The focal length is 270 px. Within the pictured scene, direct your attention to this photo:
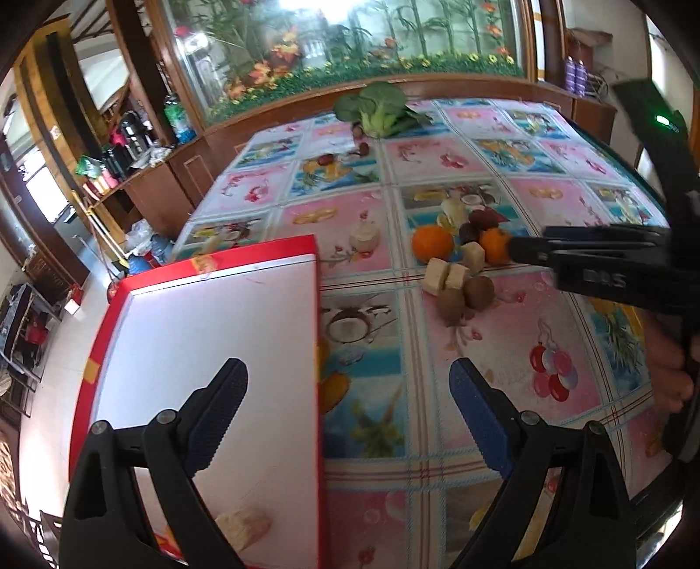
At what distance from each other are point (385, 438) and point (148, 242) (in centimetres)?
179.0

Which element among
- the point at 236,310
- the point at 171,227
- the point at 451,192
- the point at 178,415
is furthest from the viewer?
the point at 171,227

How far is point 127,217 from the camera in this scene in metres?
1.44

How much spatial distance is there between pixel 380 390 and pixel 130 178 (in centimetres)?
163.2

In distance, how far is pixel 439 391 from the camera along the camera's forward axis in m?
0.15

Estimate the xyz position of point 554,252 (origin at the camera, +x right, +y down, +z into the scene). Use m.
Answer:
(0.101, -0.018, 0.102)

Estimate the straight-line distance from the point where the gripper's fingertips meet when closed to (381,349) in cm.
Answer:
5.6

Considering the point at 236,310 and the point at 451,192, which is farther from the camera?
the point at 451,192

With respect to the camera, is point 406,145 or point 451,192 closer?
point 451,192

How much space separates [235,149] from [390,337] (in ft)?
4.58

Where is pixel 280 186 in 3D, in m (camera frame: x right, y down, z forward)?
(-0.097, -0.148, 0.362)

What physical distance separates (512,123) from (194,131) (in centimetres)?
140.5

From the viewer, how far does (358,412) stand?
0.16 meters

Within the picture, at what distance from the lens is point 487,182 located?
0.901ft

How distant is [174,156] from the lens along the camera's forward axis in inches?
41.39

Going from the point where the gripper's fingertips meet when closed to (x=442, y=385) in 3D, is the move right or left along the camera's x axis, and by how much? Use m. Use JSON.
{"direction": "right", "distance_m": 0.061}

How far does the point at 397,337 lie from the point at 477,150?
32.3cm

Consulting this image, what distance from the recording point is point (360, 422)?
152mm

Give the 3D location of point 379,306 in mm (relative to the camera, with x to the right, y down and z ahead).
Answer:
(25, 14, 204)

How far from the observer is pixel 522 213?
233mm

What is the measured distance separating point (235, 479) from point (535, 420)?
0.17 meters

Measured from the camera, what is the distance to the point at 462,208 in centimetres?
25.5

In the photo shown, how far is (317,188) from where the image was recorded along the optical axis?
334mm

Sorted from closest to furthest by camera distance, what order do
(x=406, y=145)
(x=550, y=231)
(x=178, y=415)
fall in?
(x=178, y=415)
(x=550, y=231)
(x=406, y=145)

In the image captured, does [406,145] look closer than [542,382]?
No

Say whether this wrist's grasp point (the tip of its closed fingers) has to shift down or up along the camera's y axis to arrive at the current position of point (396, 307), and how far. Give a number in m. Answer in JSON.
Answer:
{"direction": "up", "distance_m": 0.021}

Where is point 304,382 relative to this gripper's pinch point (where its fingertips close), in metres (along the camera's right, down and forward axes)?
(-0.029, 0.029, 0.042)
